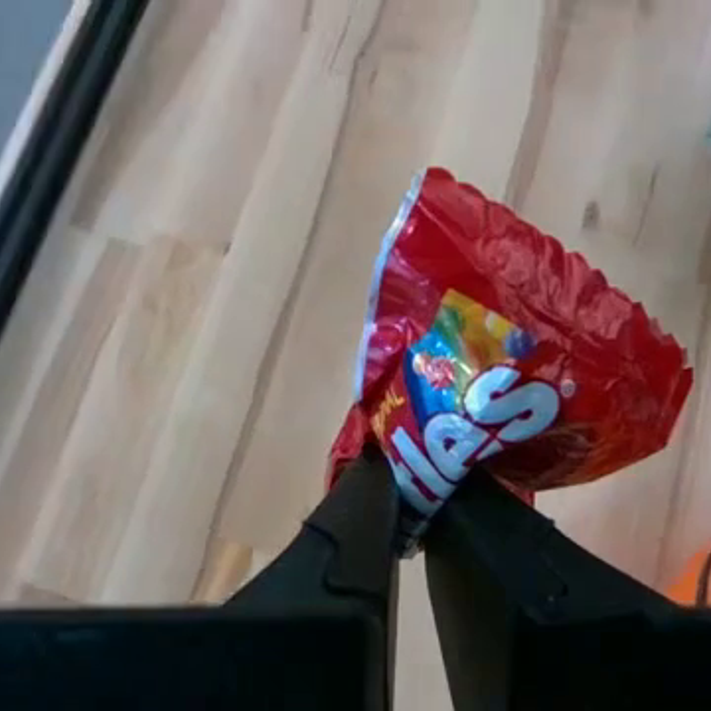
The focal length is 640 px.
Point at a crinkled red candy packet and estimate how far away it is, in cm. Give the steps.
Location: (526, 376)
Edge pixels: (406, 516), (577, 255)
Apparent span = √((577 − 406)² + (516 − 255)²) = 312 px
Actual span ≈ 4.3 cm
Depth = focal length × actual span ÷ apparent span = 640 × 4.3 ÷ 312 = 8.8 cm
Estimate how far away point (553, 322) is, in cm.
8.3
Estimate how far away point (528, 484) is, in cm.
9.8
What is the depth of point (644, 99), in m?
0.357
